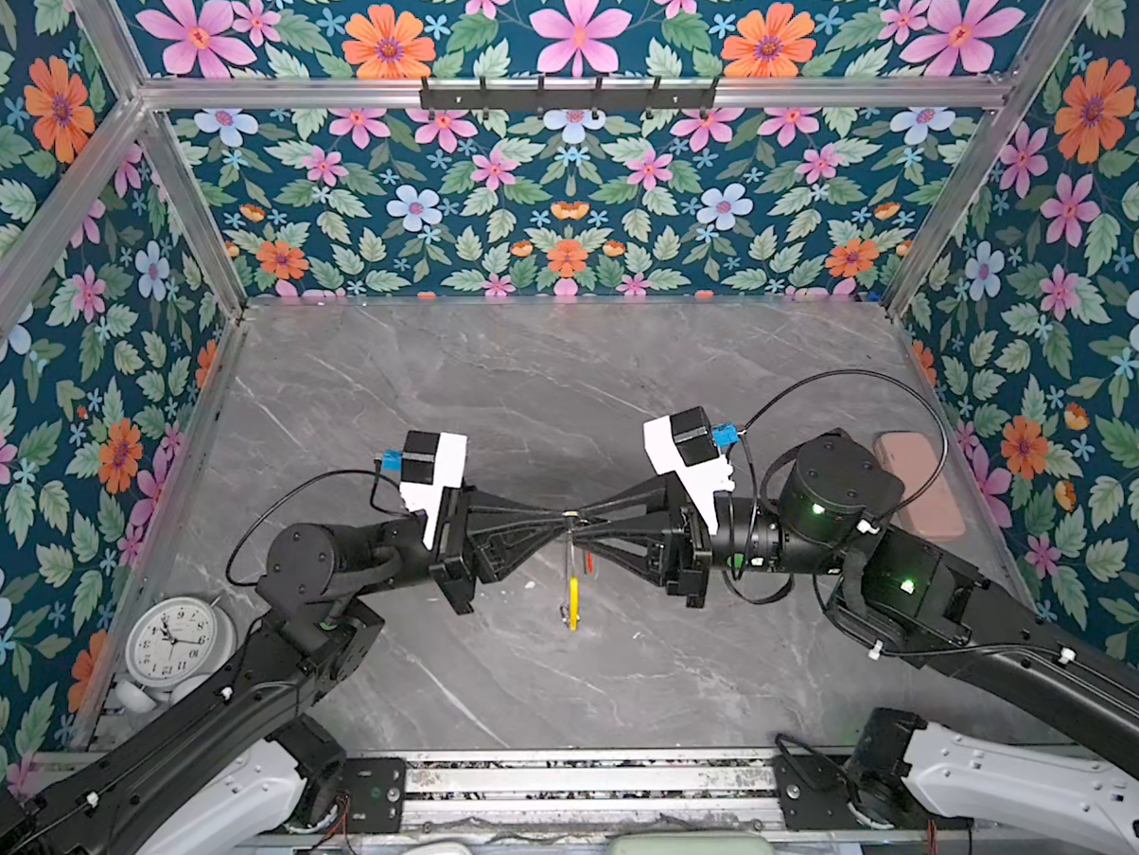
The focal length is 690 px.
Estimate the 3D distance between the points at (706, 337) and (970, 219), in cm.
43.8
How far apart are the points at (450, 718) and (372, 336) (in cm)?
62.6
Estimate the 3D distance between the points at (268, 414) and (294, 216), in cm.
32.3
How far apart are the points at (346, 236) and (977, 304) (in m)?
1.007
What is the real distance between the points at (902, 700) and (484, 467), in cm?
60.0
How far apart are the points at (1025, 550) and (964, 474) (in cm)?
14.1
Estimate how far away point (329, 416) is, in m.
1.078
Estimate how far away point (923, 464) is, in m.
0.995
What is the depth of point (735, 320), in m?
1.214
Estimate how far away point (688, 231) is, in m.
1.168
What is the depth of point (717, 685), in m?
0.834
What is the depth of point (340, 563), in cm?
51.0
